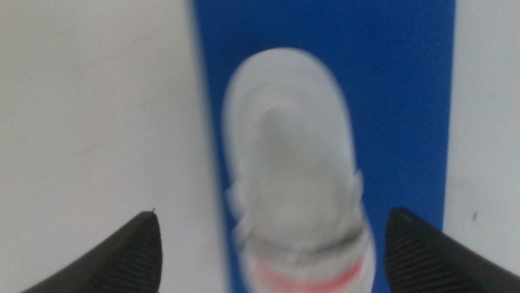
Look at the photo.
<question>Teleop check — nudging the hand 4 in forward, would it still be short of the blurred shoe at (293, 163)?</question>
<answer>no</answer>
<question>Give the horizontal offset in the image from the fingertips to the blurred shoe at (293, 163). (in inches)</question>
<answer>right 0.4 in</answer>
